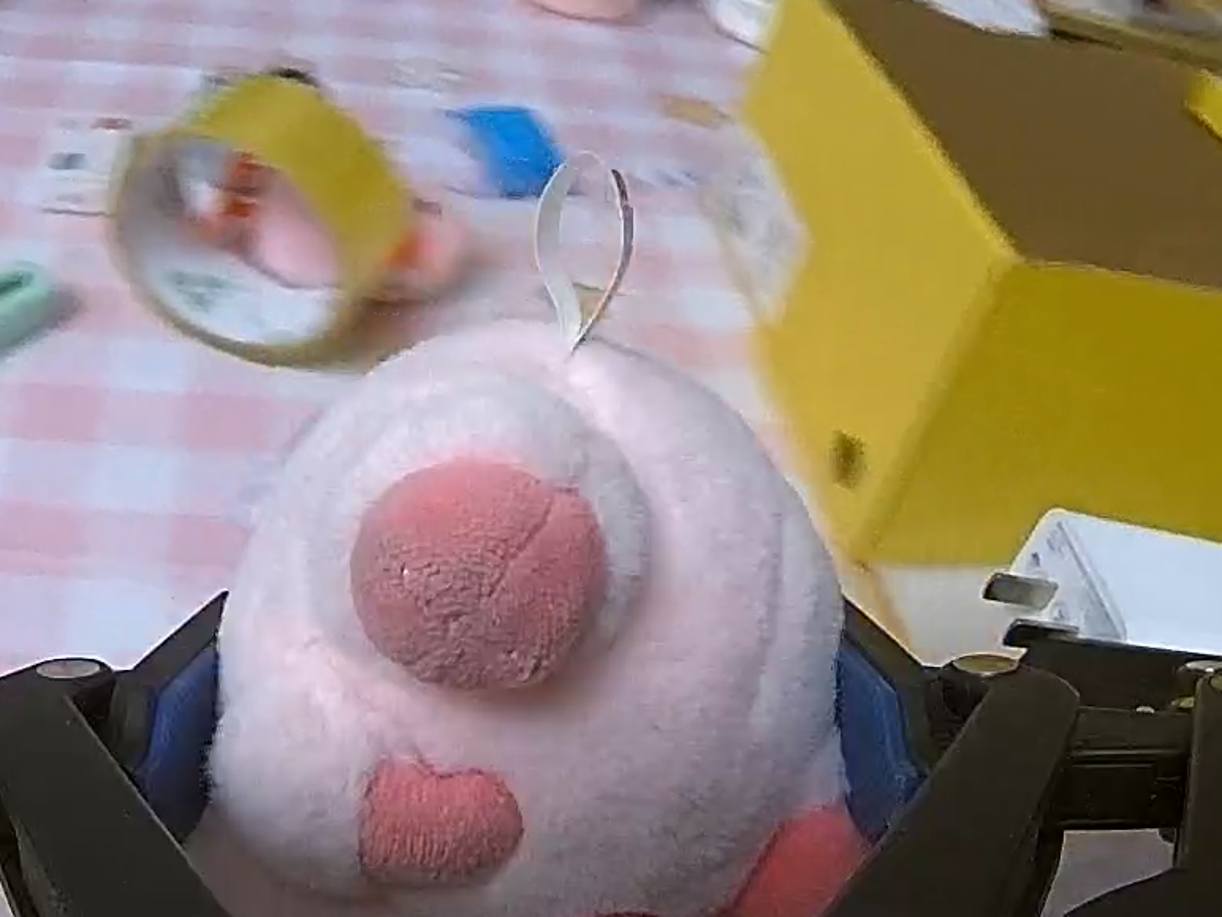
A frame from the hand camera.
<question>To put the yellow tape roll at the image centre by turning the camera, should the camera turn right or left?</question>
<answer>Left</answer>
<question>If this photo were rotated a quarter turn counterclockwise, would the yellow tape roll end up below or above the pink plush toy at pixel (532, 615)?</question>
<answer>Below</answer>
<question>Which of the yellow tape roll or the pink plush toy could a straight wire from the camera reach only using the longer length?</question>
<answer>The yellow tape roll</answer>
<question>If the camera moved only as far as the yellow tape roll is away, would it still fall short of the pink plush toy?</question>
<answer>No</answer>
